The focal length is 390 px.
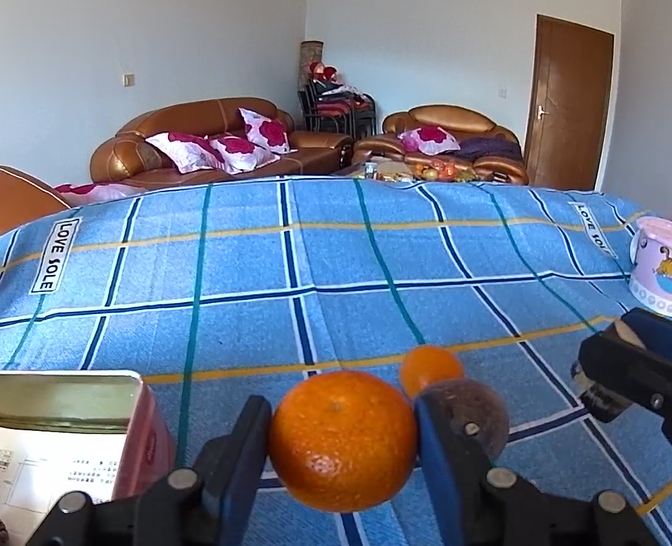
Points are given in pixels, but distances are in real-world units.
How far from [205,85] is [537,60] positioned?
10.683 ft

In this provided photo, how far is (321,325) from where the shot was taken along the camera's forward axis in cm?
26.7

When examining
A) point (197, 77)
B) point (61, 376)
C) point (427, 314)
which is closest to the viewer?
point (61, 376)

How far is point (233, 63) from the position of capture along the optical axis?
3.051m

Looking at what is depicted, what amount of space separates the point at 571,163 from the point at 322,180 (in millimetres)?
4167

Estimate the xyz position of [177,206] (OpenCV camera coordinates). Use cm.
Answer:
(-15.7, -6.9, 35.8)

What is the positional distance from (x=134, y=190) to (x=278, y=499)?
1488mm

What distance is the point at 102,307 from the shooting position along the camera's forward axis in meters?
0.270

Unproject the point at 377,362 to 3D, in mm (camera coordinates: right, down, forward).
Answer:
(26, 56, 238)

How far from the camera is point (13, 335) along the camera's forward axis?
236mm

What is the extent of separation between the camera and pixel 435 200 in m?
0.397

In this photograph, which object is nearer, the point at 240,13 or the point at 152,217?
the point at 152,217

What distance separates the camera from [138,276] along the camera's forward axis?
0.975 ft

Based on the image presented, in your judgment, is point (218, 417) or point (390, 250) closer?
point (218, 417)

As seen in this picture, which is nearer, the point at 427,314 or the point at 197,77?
the point at 427,314

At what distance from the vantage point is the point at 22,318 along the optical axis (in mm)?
253

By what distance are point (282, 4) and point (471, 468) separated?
14.765 feet

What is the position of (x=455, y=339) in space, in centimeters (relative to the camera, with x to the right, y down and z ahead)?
(8.4, 4.6, 25.9)

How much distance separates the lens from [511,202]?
40.6cm

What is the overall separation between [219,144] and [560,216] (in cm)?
233.0

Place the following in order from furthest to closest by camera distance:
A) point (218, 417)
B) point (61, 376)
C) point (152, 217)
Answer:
point (152, 217), point (218, 417), point (61, 376)

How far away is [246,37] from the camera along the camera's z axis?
309.9cm

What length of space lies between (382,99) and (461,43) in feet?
3.621
